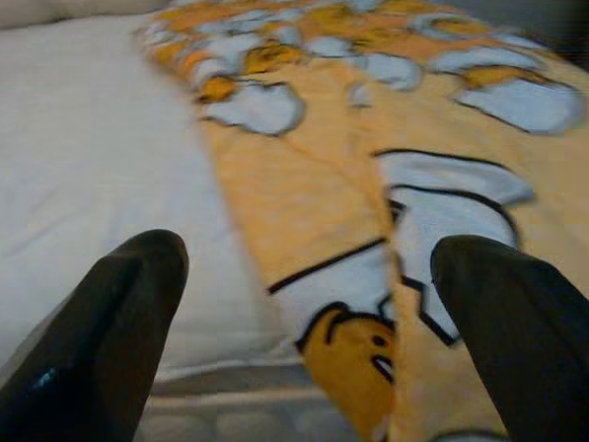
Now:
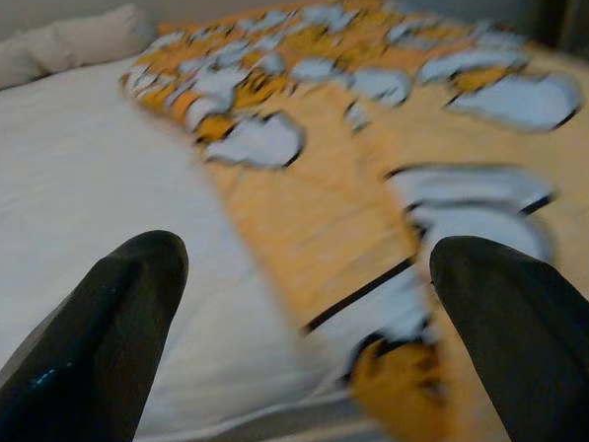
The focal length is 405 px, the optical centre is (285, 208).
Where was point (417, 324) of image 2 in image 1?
[378, 299]
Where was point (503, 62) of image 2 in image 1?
[516, 64]
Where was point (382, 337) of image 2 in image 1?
[341, 307]
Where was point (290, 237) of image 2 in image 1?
[270, 202]
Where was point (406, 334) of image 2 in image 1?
[366, 307]
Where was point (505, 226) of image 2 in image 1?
[480, 218]
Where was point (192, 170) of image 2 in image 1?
[189, 128]
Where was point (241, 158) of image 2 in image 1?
[236, 121]
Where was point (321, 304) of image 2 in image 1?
[287, 268]
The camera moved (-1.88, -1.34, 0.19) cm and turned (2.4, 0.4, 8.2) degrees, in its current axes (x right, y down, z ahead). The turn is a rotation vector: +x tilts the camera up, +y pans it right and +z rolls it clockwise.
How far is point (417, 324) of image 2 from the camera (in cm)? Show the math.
In image 1: (378, 299)
Lens distortion: small
Corrected for the turn = (378, 299) rotated by (-2.4, -0.4, -8.2) degrees = (389, 303)
Shift in x = 389 - 417 = -28 px
Pixels from centre = 389 - 285 = 104 px
Depth = (focal length * move right - pixels from centre * move ahead) / shift = (405 * (-1.88) - 104 * 0.19) / (-28) = (-761.4 - 19.76) / (-28) = -781.16 / (-28) = 27.9 cm
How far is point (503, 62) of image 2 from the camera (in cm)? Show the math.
In image 1: (516, 64)
Lens distortion: small
Corrected for the turn = (516, 64) rotated by (-2.4, -0.4, -8.2) degrees = (488, 53)
Shift in x = 488 - 503 = -15 px
Pixels from centre = 488 - 285 = 203 px
Depth = (focal length * move right - pixels from centre * move ahead) / shift = (405 * (-1.88) - 203 * 0.19) / (-15) = (-761.4 - 38.57) / (-15) = -799.97 / (-15) = 53.3 cm
